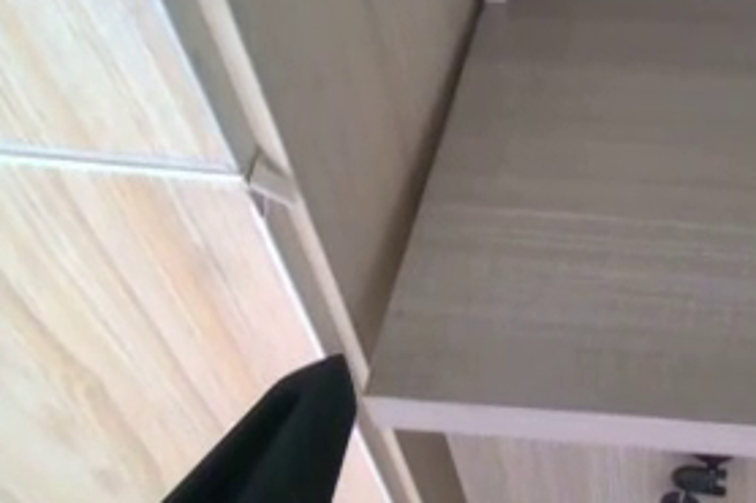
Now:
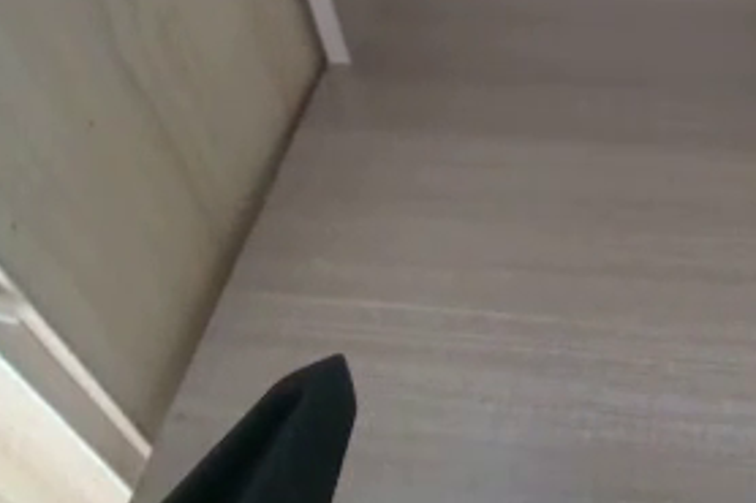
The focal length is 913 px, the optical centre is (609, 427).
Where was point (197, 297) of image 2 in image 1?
[395, 210]
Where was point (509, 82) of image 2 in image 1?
[661, 20]
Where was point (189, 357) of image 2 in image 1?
[388, 266]
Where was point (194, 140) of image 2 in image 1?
[400, 59]
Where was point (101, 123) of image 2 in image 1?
[347, 31]
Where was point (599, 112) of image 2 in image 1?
[750, 47]
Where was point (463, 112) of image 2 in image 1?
[621, 46]
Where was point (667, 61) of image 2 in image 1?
out of view
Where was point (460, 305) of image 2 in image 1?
[648, 216]
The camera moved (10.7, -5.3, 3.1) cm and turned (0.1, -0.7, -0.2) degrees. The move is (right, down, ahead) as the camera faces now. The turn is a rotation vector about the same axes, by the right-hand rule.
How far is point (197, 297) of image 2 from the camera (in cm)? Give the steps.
Same point in image 1: (395, 210)
Lens distortion: small
With the camera's turn undone = (395, 210) rotated by (-0.1, 0.7, 0.2) degrees = (408, 212)
Disparity in x = 408 - 197 = 211 px
Pixels from centre = 408 - 609 = -201 px
Depth = (focal length · move right - pixels from centre · move ahead) / disparity = (913 · 10.7 - (-201) · 3.1) / 211 = (9769.1 - (-623.1)) / 211 = 10392.2 / 211 = 49.3 cm
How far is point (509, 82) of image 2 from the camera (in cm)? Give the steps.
Same point in image 1: (661, 20)
Lens distortion: small
With the camera's turn undone = (661, 20) rotated by (-0.1, 0.7, 0.2) degrees = (674, 22)
Disparity in x = 674 - 509 = 165 px
Pixels from centre = 674 - 609 = 65 px
Depth = (focal length · move right - pixels from centre · move ahead) / disparity = (913 · 10.7 - 65 · 3.1) / 165 = (9769.1 - 201.5) / 165 = 9567.6 / 165 = 58.0 cm
